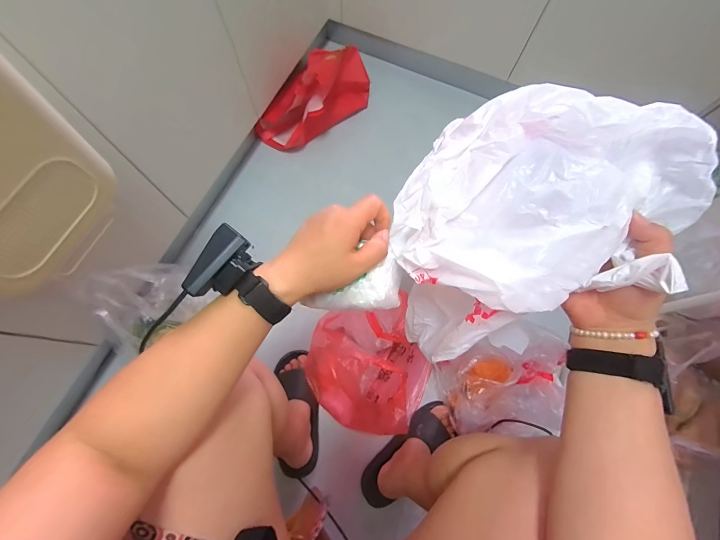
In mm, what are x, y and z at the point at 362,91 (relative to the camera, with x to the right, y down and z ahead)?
(9, -600, 1101)

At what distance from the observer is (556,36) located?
102.2cm

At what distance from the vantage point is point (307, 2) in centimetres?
93.5

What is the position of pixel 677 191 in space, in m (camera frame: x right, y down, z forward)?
(0.272, -0.067, 0.280)

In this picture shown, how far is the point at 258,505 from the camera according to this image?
1.323 feet

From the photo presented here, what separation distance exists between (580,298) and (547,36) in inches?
43.91

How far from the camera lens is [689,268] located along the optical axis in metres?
0.601

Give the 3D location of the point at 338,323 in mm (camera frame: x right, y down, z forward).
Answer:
(-56, 136, 836)

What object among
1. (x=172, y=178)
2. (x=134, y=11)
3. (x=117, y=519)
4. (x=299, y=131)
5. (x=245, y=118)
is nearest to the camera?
(x=117, y=519)

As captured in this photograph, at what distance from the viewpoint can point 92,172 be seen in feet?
1.278

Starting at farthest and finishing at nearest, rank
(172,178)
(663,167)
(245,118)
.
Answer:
(245,118) → (172,178) → (663,167)

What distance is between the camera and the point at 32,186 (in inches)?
13.15

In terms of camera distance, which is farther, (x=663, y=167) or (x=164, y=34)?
(x=164, y=34)

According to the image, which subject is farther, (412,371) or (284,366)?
(284,366)

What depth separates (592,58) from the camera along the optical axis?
3.239 feet

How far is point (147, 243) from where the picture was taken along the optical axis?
2.401 feet

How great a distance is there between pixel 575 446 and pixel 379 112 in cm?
129.7

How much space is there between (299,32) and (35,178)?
89.0cm

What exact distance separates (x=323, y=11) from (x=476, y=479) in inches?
49.30

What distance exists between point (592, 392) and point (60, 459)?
0.440 metres

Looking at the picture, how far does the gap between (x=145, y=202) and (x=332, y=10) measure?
2.793 ft

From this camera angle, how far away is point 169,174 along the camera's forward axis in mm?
802

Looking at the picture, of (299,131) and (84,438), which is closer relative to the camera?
(84,438)
